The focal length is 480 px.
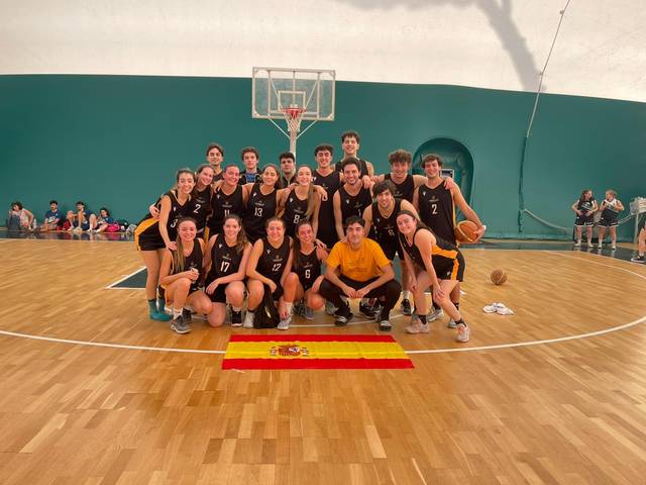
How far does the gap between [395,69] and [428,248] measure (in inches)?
410

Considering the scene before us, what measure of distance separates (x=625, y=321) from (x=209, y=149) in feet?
15.5

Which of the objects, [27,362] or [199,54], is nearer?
[27,362]

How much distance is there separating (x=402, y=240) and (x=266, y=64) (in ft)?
33.6

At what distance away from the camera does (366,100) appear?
13.2 metres

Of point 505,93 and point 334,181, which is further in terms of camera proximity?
point 505,93

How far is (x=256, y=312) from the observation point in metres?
4.41

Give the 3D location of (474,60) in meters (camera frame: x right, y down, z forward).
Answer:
(4.22, -5.06, 13.35)

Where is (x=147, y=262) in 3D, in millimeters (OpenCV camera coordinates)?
(-1699, 191, 4668)

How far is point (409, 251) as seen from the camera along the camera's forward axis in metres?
4.38

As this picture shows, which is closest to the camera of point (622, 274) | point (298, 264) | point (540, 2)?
point (298, 264)

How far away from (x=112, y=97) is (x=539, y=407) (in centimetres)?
1327

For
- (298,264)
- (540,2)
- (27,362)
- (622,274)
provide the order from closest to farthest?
(27,362), (298,264), (622,274), (540,2)

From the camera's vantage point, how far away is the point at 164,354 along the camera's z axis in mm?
3676

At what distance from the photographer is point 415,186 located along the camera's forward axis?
4879mm

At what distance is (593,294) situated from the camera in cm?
635

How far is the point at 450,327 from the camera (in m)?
4.57

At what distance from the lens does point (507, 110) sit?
13469mm

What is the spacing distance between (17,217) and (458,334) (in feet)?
41.1

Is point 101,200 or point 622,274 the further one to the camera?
point 101,200

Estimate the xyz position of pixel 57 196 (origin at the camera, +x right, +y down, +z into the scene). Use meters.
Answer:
(-7.25, -1.25, 13.12)

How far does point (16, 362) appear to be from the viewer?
3.42 m

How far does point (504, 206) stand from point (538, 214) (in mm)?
1018
